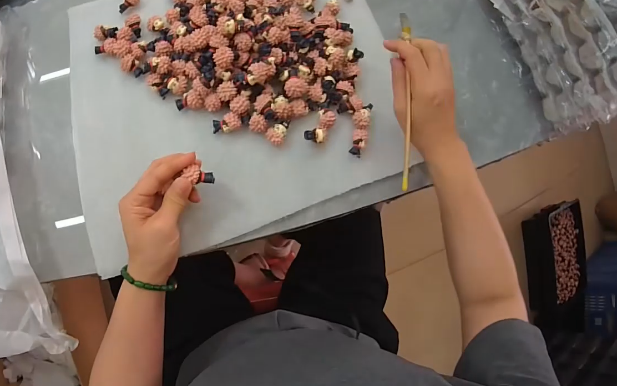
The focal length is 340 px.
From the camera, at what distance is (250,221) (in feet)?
1.144

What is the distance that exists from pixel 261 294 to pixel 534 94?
2.036 feet

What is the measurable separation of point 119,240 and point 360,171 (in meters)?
0.267

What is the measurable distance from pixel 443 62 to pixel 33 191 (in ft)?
1.521

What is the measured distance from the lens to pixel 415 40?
1.015 feet

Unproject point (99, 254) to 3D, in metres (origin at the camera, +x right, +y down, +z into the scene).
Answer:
(-0.209, 0.068, 0.296)

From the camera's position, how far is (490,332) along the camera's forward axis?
27.5 cm

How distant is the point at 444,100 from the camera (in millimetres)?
308

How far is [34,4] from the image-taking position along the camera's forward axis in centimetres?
30.5

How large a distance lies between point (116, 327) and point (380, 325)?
0.392 m

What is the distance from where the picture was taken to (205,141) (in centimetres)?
34.3

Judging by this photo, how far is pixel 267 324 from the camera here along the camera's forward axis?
0.428 m

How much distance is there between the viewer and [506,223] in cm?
147.3

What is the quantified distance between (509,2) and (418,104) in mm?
371

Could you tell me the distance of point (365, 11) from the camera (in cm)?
42.2

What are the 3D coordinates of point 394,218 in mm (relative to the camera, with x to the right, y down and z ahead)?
(325, 101, 1260)

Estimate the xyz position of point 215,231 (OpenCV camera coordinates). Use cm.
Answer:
(-9.4, 4.0, 34.0)

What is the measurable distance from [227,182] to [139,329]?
0.175 m
